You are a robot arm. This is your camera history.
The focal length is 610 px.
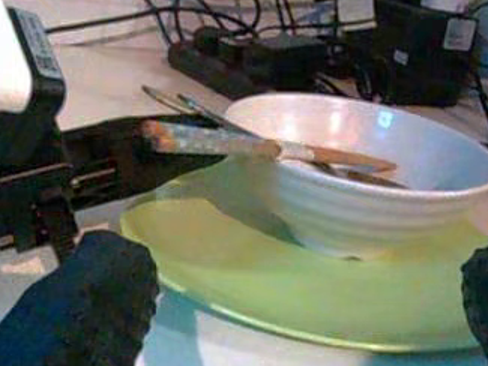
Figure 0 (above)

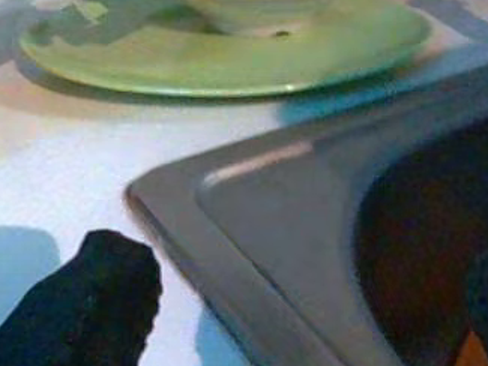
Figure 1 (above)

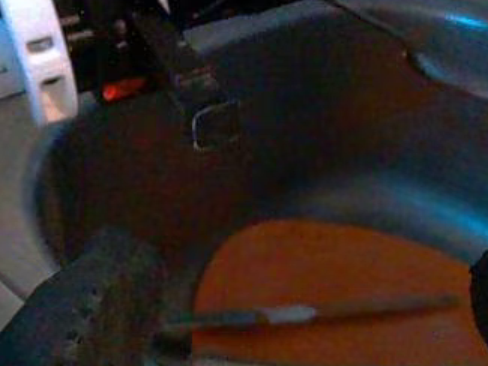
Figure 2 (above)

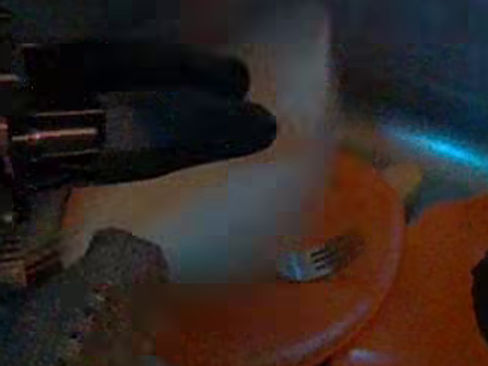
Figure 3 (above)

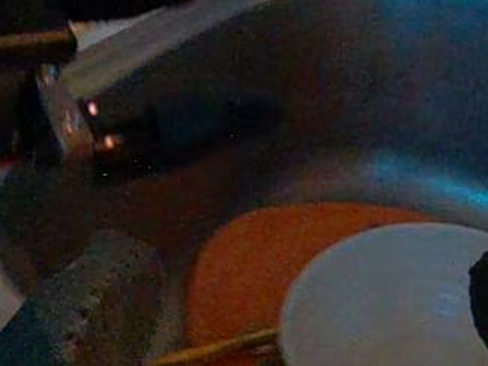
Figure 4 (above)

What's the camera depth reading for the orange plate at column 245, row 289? 40.0cm
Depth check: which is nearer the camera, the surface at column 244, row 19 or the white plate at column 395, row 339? the white plate at column 395, row 339
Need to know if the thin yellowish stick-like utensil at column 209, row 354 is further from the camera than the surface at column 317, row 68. nope
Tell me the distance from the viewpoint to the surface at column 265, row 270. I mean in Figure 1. 19.9cm
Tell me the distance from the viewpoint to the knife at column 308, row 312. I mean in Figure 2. 39.1cm
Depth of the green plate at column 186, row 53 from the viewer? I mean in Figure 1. 34.9cm
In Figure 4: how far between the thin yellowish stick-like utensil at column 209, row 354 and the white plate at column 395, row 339 11.0cm
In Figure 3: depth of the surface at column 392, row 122 46.0cm
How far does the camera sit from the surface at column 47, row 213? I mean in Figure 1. 23.9cm
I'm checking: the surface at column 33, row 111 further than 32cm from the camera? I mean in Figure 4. nope
